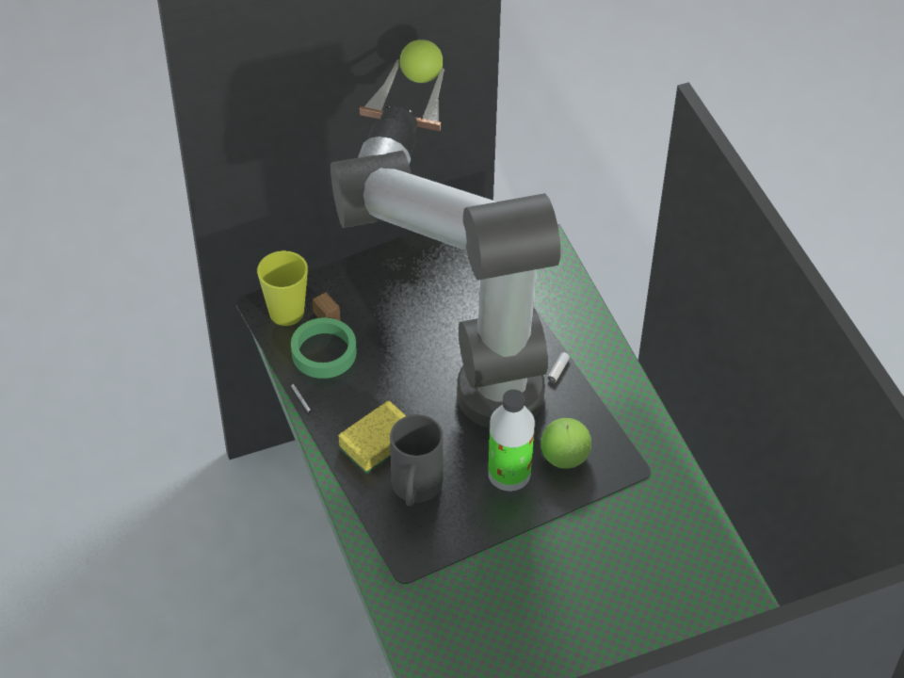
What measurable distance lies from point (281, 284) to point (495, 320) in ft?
1.414

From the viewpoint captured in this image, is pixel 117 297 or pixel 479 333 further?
pixel 117 297

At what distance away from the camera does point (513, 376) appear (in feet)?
8.295

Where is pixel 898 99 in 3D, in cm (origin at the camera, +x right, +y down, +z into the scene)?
(103.8, -55.7, 416.8)

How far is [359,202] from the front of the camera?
2.587m

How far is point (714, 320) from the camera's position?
285.9 cm

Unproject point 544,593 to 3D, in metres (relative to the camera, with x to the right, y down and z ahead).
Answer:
(0.126, 0.345, 2.430)

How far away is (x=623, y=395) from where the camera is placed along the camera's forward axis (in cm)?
264.4

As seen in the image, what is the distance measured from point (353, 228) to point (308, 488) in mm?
593

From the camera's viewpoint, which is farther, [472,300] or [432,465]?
[472,300]

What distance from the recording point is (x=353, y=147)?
2.985 metres

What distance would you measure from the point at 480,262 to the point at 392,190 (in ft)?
0.903

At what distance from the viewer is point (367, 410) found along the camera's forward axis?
2.621 m

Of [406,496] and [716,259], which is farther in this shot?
[716,259]

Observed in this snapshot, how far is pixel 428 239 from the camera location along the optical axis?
283.4cm

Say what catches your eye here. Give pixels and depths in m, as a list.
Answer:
- battery (558, 367): 2.656 m
- block (326, 307): 2.702 m

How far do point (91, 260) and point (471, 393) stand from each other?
148.9cm

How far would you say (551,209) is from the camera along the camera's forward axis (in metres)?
2.316
